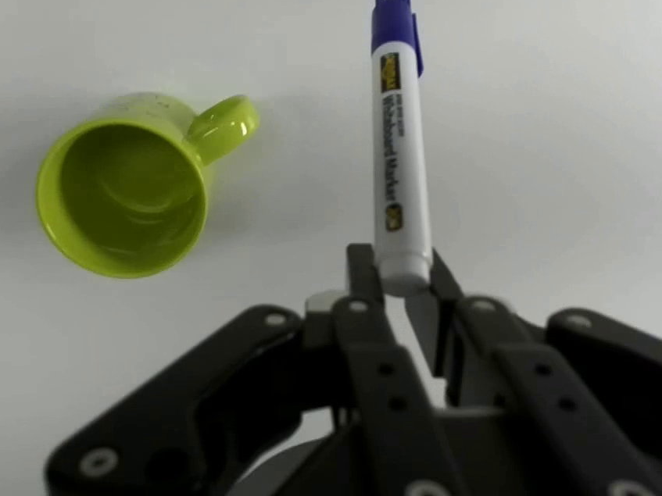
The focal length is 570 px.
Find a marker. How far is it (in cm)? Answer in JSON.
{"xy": [399, 160], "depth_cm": 16.4}
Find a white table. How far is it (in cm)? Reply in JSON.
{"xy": [607, 167], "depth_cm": 40.3}
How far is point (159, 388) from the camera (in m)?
0.099
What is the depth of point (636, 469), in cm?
7.3
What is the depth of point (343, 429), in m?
0.094
